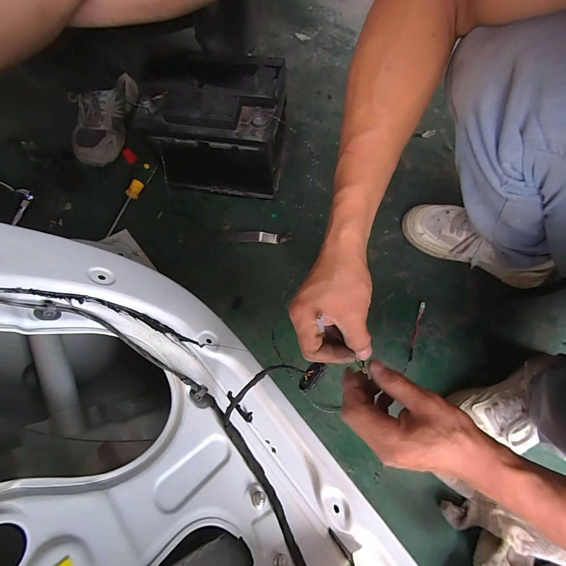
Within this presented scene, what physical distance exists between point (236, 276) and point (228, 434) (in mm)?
314

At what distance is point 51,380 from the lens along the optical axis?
0.321 m

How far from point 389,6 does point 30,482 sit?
0.433m

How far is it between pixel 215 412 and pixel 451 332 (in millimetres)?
439

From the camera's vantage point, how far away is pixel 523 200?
0.298 metres

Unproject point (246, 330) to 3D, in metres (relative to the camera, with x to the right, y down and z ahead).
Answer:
(-0.067, 0.087, 0.526)

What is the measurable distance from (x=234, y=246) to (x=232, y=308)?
0.413ft

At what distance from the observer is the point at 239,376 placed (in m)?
0.369

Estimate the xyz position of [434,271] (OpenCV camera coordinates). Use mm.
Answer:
(295, -23, 557)

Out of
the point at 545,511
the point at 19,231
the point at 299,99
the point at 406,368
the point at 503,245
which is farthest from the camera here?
the point at 299,99

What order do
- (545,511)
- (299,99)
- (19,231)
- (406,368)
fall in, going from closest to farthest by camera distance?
(545,511) < (19,231) < (406,368) < (299,99)

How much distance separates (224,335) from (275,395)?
105 mm

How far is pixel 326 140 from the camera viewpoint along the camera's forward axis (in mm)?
659

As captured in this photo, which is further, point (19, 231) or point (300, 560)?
point (19, 231)

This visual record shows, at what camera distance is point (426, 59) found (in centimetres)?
22.8

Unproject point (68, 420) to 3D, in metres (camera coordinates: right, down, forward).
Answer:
(-0.227, 0.145, 0.302)

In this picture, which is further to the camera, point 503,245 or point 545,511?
point 503,245

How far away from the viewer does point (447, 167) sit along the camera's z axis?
2.066ft

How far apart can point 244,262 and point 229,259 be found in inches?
1.27

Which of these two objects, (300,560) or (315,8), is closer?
(300,560)

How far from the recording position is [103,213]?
0.635 metres

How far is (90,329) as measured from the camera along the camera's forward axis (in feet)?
0.986

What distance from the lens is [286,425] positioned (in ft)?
1.164
